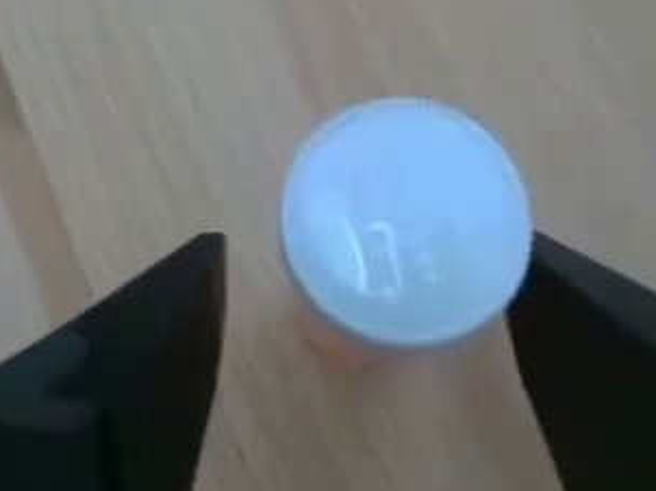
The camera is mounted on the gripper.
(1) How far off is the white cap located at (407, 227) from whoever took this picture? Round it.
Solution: Around 0.08 m.
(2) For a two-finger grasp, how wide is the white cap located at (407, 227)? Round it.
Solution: Approximately 0.03 m.
